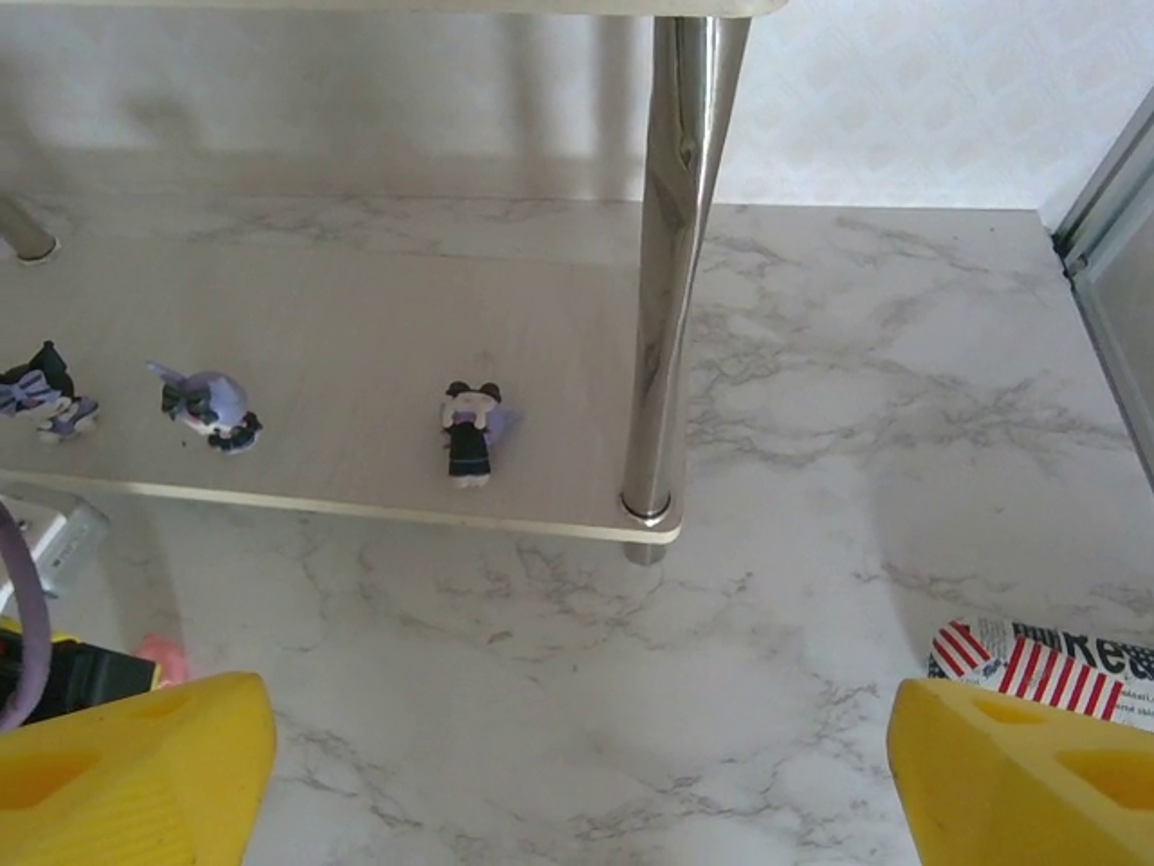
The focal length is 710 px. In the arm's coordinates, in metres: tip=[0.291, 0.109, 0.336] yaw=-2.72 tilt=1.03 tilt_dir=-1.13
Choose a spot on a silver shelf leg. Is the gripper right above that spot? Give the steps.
Silver shelf leg: at (698, 53)
Where the gripper would land: below the image
Gap right in the image ≈ 0.029 m
Gap up in the image ≈ 0.153 m
Image right, in the arm's axes = (cos(yaw), sin(yaw)) = (cos(-2.72), sin(-2.72)) = (-0.912, -0.409)
Image up, in the arm's axes = (-sin(yaw), cos(yaw)) = (0.409, -0.912)
Move = gap right × image right + gap up × image up = 0.029 × (-0.912, -0.409) + 0.153 × (0.409, -0.912) = (0.036, -0.151) m
Target = tip + move = (0.291, 0.109) + (0.036, -0.151) = (0.327, -0.042) m
Length of the move = √(0.036² + (-0.151)²) = 0.155 m
Lined up (within 0.02 m)? 0.155 ≥ 0.02, so no
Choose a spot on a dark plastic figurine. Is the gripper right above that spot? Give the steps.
Dark plastic figurine: at (38, 388)
Where the gripper would land: below the image
Gap right in the image ≈ -0.311 m
Gap up in the image ≈ 0.223 m
Image right, in the arm's axes = (cos(yaw), sin(yaw)) = (cos(-2.72), sin(-2.72)) = (-0.912, -0.409)
Image up, in the arm's axes = (-sin(yaw), cos(yaw)) = (0.409, -0.912)
Move = gap right × image right + gap up × image up = -0.311 × (-0.912, -0.409) + 0.223 × (0.409, -0.912) = (0.375, -0.076) m
Target = tip + move = (0.291, 0.109) + (0.375, -0.076) = (0.666, 0.033) m
Length of the move = √(0.375² + (-0.076)²) = 0.383 m
Lined up (within 0.02 m)? 0.383 ≥ 0.02, so no
